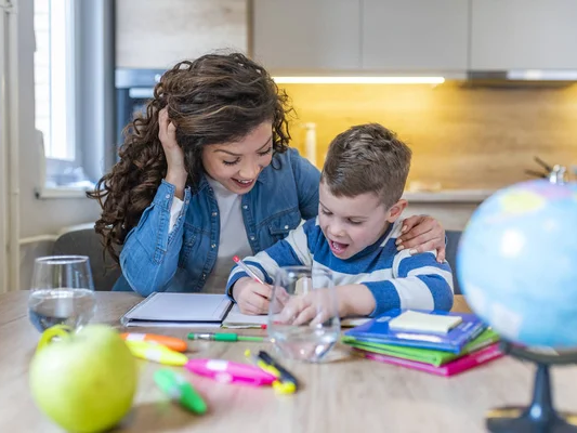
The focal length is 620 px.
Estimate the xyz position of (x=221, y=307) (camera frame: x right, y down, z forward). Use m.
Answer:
(-0.12, 0.17, 1.15)

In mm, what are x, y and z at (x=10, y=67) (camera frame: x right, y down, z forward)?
(-812, -435, 1842)

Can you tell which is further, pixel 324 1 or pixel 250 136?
pixel 324 1

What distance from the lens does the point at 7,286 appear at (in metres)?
1.86

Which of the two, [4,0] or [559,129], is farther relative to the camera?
[559,129]

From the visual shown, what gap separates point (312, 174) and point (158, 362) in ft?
3.47

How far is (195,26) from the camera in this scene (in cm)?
284

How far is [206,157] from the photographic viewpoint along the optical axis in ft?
4.82

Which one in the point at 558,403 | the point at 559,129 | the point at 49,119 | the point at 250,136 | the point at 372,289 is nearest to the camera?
the point at 558,403

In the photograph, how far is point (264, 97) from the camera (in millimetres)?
1450

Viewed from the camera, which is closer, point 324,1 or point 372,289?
point 372,289

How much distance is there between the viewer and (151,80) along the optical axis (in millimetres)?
2850

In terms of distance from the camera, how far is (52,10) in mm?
2561

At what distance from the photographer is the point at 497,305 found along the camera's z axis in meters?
0.53

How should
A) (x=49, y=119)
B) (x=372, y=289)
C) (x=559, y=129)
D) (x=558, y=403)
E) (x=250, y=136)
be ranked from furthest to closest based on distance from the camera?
(x=559, y=129) → (x=49, y=119) → (x=250, y=136) → (x=372, y=289) → (x=558, y=403)

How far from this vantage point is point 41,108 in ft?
7.98

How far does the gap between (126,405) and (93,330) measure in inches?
3.0

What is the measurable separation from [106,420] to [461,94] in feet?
10.1

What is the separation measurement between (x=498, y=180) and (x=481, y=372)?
2.76m

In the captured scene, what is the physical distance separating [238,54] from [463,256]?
1.08 meters

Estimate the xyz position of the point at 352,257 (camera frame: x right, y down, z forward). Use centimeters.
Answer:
(14, 9, 133)

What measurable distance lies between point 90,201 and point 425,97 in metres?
1.80

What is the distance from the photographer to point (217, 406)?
0.64 m
